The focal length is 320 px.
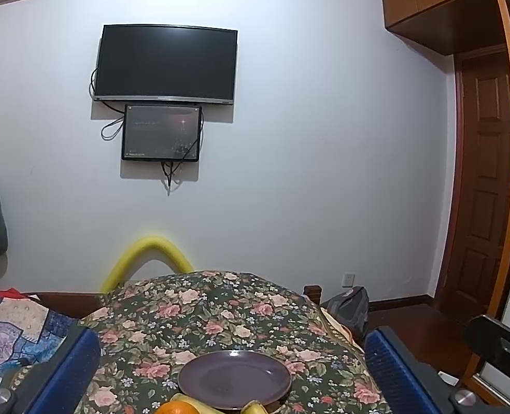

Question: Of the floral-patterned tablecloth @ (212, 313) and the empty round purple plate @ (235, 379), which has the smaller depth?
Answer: the empty round purple plate

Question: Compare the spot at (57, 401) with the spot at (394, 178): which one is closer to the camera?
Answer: the spot at (57, 401)

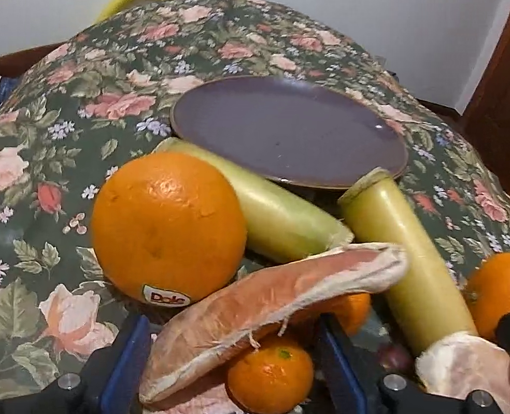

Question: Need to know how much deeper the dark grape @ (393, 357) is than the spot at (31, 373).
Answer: 0.03m

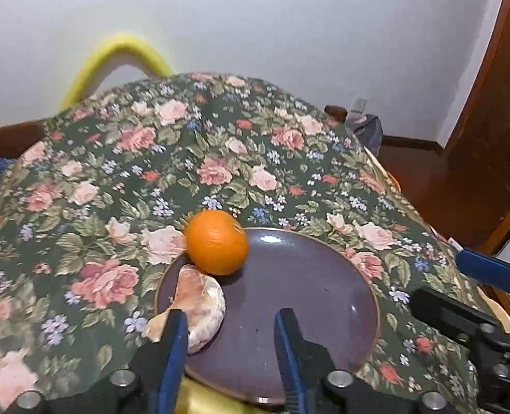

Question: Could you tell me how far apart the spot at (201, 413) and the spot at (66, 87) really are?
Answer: 1.41m

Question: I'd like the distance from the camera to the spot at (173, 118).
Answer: 0.49m

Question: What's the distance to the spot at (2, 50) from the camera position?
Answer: 0.90m

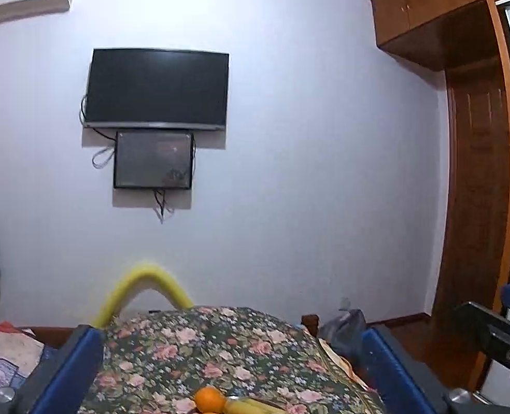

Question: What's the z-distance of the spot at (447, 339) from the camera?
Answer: 1.92m

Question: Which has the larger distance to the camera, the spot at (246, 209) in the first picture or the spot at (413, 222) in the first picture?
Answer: the spot at (413, 222) in the first picture

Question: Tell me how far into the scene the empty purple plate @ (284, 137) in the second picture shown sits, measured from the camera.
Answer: 0.26m

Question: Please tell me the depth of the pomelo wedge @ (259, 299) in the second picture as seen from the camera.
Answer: 0.10m

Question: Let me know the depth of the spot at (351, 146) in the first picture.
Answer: 1.92m

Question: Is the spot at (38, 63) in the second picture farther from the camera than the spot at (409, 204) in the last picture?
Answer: nope

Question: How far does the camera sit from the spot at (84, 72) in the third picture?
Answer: 1.12m

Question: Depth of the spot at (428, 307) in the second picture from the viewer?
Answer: 0.13m

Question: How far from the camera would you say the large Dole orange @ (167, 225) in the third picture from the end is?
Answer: 0.11m

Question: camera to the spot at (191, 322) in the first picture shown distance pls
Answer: 0.70m

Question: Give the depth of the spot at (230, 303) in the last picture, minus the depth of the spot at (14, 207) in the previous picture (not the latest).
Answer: 1.40m

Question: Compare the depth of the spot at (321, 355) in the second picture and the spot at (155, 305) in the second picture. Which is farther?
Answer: the spot at (155, 305) in the second picture

